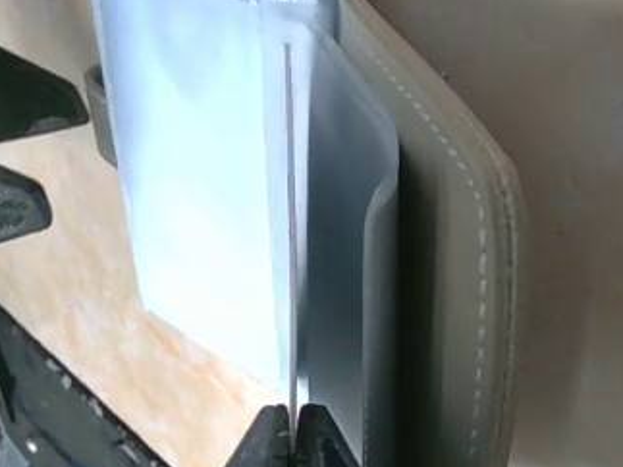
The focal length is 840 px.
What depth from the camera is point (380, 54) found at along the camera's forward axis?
133 mm

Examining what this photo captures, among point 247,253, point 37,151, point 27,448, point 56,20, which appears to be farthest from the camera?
point 27,448

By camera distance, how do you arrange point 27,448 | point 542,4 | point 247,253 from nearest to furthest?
point 542,4, point 247,253, point 27,448

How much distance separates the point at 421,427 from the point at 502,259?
0.034 metres

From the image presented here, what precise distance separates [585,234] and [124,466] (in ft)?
0.935

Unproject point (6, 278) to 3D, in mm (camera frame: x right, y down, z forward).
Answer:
(-151, 23, 413)

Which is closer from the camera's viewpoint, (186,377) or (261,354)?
(261,354)

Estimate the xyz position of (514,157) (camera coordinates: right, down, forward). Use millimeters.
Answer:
(31, -11, 128)

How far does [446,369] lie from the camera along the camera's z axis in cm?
12.4

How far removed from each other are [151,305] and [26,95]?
0.068 meters

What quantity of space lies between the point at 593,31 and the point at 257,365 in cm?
11.4

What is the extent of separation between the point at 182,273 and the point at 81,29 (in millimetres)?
82

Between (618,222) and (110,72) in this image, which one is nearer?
(618,222)

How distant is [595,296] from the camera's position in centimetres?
12.4

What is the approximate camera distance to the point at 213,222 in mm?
183

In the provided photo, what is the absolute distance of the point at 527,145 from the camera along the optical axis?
12.6 cm

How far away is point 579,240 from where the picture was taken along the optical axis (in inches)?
4.86

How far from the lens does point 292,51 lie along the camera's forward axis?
14.5cm

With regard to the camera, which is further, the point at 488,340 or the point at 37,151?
the point at 37,151

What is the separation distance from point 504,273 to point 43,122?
164 mm

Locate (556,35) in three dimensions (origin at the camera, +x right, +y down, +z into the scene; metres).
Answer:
(0.033, -0.027, 0.115)

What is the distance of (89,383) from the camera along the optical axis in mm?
362

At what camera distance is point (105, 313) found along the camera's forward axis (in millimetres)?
311
